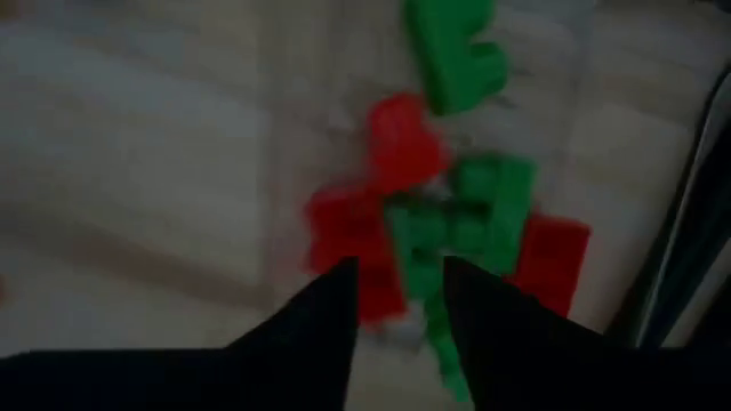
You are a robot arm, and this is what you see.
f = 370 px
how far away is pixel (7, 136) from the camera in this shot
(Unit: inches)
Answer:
It's roughly 9.3 in from the lens.
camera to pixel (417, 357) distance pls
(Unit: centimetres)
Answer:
Looks like 26.6 cm.
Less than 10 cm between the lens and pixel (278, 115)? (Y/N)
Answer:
N.
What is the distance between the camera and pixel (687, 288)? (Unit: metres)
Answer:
About 0.228 m.
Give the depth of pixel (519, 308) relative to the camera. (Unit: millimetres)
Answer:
72 mm.
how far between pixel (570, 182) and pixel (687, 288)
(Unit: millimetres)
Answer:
About 97 mm.
